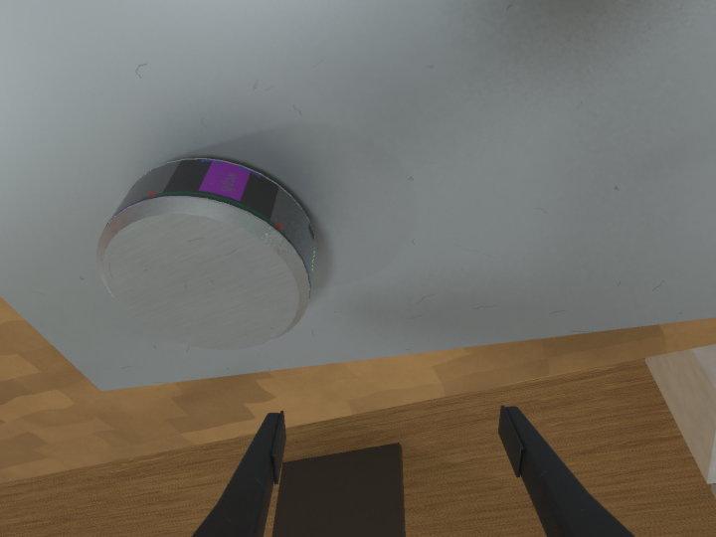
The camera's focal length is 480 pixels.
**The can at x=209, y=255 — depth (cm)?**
17.9 centimeters

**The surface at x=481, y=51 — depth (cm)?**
16.0 centimeters

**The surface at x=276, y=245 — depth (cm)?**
17.7 centimeters

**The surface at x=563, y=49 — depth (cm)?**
15.9 centimeters

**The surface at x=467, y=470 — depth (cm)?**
238.6 centimeters

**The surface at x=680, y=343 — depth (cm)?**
26.4 centimeters

